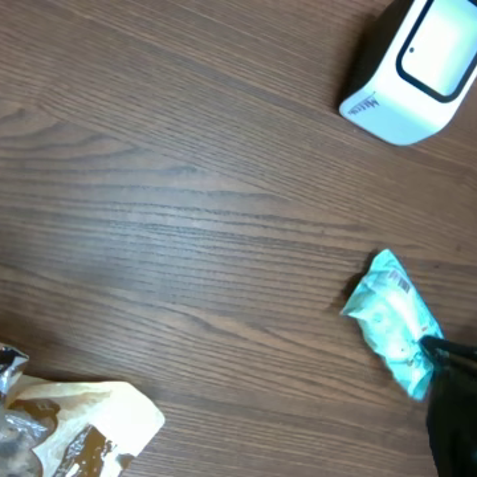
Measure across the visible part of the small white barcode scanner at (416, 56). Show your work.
True size ≈ 10.4 cm
Edge pixels: (371, 30), (468, 87)
Apparent size = √((468 − 371)² + (87 − 30)²) = 113 px
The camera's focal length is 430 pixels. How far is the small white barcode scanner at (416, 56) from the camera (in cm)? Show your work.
Distance = focal length × true size / apparent size = 430 × 10.4 / 113 = 39.6 cm
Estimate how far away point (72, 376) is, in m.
0.347
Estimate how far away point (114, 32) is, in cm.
36.1
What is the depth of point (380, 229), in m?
0.437
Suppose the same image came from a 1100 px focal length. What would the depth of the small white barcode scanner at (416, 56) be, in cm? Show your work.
Distance = focal length × true size / apparent size = 1100 × 10.4 / 113 = 101.2 cm
